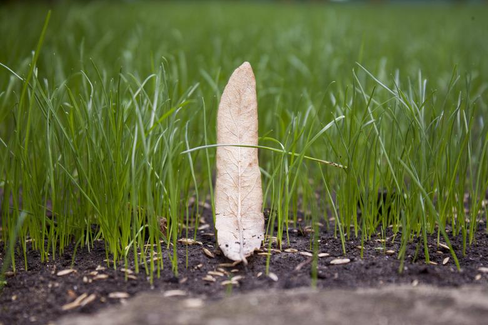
(1) What depth would a depth sensor at the camera report for the dried plant debris at pixel (238, 169), in centimeters? Use a full sentence.
Solution: The distance between the lens and the dried plant debris at pixel (238, 169) is 22.8 centimetres.
(2) How far off is the spot at pixel (230, 197) from whoever took this picture, in centimeters? Use a full sentence.
Solution: The distance from the camera to the spot at pixel (230, 197) is 22.7 centimetres.
(3) Is the gap between the camera and the spot at pixel (251, 232) smaller than 39 centimetres? Yes or no?
Solution: Yes.
(4) Range to the spot at pixel (246, 217), in centimeters? Use a full sentence.
Solution: The range from the camera to the spot at pixel (246, 217) is 22.6 centimetres.
(5) Report the point-to-point distance between the dried plant debris at pixel (238, 169) and the spot at pixel (251, 232). In centimeters, please. Use a full sentence.
Solution: Measured point to point, the dried plant debris at pixel (238, 169) and the spot at pixel (251, 232) are 2.1 centimetres apart.
(6) Could you estimate how far the spot at pixel (110, 235) is from the camera, in centimeters? Use a full sentence.
Solution: The range from the camera to the spot at pixel (110, 235) is 22.6 centimetres.
